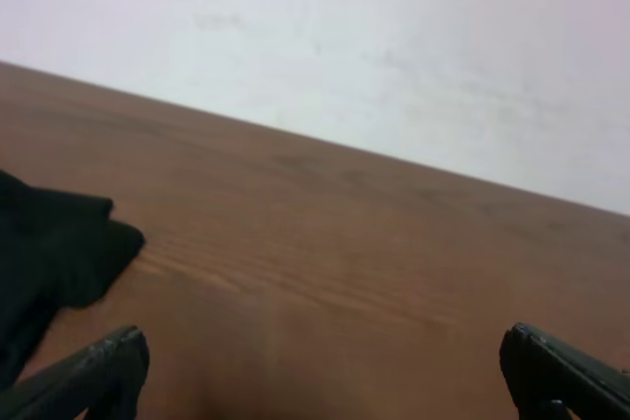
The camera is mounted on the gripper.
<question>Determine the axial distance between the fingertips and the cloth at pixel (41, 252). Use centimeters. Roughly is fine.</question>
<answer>Approx. 14cm.</answer>
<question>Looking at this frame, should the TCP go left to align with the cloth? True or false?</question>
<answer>True</answer>
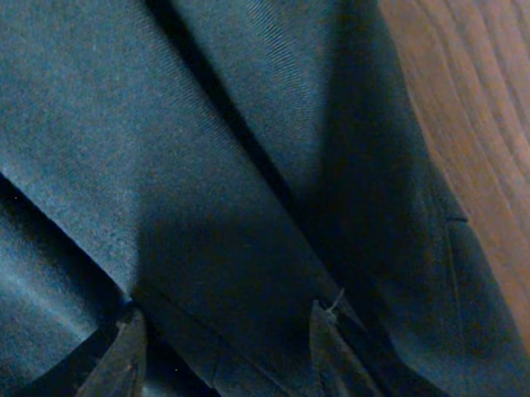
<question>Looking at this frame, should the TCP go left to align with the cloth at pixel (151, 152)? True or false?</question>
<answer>True</answer>
